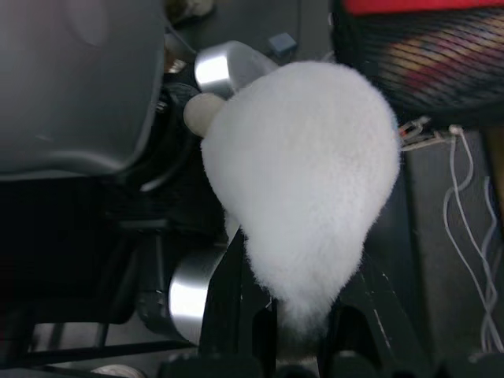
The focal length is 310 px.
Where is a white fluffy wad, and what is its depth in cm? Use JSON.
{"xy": [303, 182], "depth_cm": 6.1}
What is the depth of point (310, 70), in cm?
7.3
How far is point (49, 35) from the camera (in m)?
0.070
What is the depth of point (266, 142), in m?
0.066
